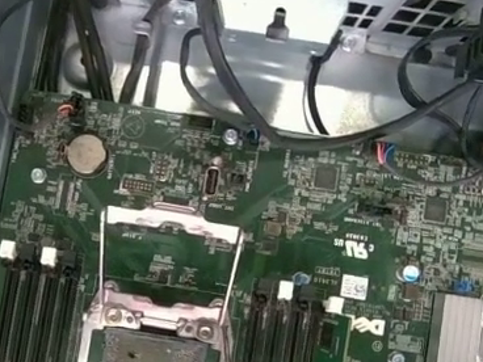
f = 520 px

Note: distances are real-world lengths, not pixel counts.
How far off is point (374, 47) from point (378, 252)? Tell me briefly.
Just about 11.5 centimeters.
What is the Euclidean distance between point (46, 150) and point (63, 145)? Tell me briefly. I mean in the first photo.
I get 1.3 centimeters.
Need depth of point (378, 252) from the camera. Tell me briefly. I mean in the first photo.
About 27.2 centimeters.
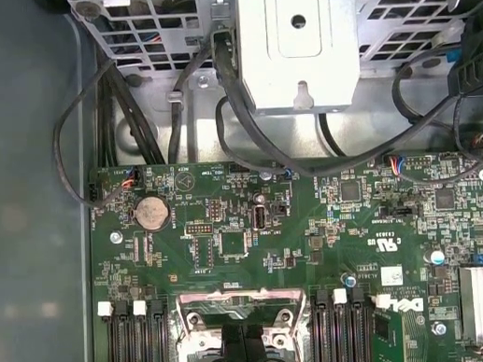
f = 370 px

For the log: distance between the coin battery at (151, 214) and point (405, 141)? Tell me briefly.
roughly 15.6 centimeters
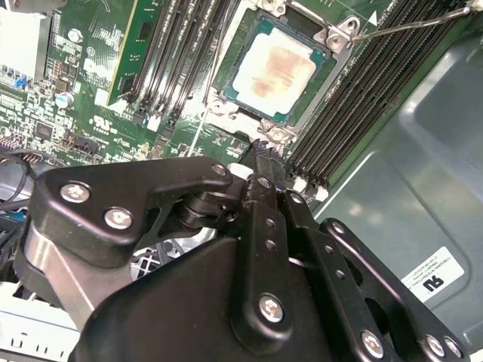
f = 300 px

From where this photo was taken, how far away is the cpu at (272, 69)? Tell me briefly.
Roughly 18.8 centimeters from the viewpoint.
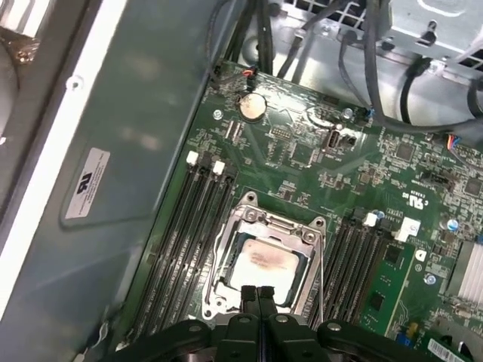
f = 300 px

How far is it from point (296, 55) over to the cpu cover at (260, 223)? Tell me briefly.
Looks like 14.4 centimeters.
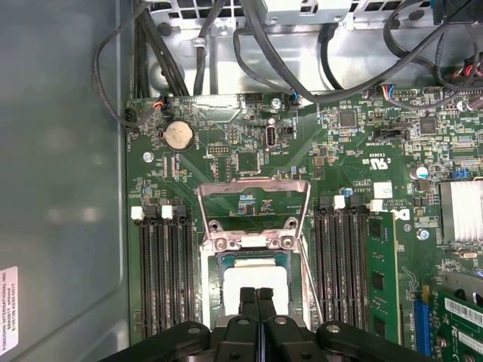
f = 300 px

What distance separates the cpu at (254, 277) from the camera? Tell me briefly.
20.2 centimeters or so.
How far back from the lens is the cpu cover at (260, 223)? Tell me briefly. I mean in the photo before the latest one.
22.3 centimeters from the camera.
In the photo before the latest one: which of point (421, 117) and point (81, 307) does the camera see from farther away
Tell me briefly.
Point (421, 117) is farther.
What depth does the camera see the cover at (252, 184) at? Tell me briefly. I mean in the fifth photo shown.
21.2 centimeters from the camera.
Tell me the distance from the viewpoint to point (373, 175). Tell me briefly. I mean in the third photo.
Approximately 21.0 centimeters.
